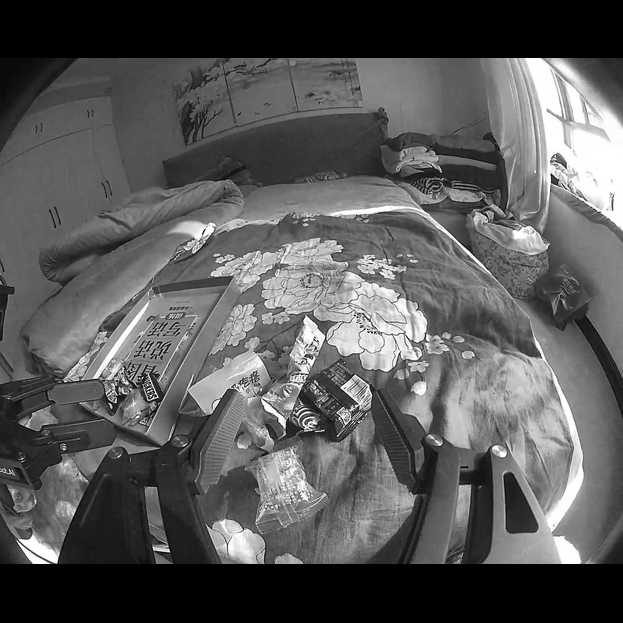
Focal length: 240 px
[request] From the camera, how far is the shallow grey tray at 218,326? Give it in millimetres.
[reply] That's 346 mm.
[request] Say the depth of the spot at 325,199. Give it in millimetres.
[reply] Roughly 962 mm from the viewpoint.
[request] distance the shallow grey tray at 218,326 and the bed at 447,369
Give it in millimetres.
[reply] Straight line: 315 mm.
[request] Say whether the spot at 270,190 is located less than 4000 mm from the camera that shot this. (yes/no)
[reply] Yes
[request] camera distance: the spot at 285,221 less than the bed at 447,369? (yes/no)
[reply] No
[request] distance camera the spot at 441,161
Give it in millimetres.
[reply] It's 1130 mm away.
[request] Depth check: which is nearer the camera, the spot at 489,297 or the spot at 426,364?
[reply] The spot at 426,364, I think.
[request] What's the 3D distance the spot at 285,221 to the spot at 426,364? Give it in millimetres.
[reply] My estimate is 614 mm.
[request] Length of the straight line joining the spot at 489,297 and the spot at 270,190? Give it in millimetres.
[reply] Somewhere around 1621 mm.
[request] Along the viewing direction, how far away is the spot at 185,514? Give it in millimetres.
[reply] 43 mm from the camera.
